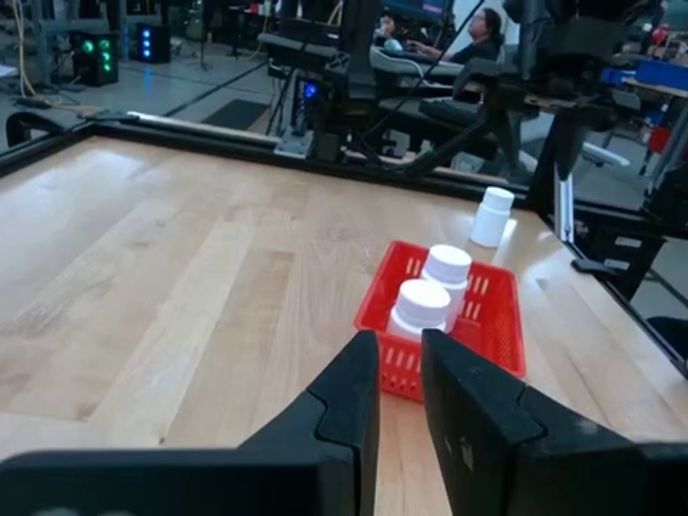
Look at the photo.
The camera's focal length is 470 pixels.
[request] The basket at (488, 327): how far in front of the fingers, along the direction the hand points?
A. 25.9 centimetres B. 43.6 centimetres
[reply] A
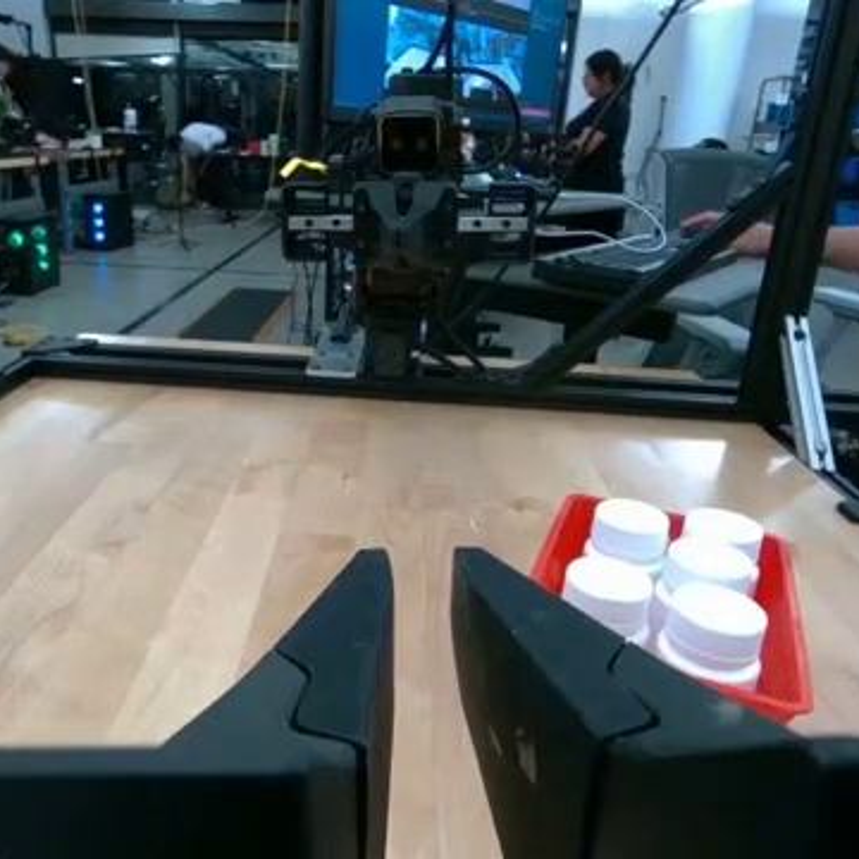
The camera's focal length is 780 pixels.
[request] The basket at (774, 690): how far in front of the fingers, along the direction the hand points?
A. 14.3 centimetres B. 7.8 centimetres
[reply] A
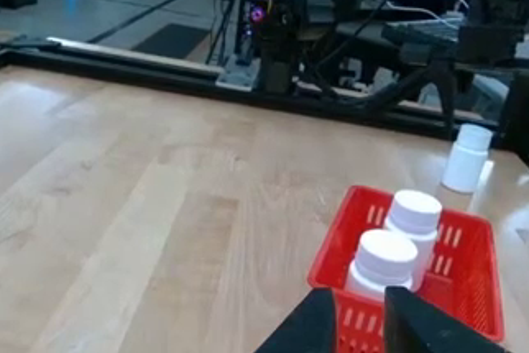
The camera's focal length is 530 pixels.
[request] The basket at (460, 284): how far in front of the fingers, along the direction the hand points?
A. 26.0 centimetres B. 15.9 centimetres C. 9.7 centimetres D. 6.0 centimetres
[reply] A
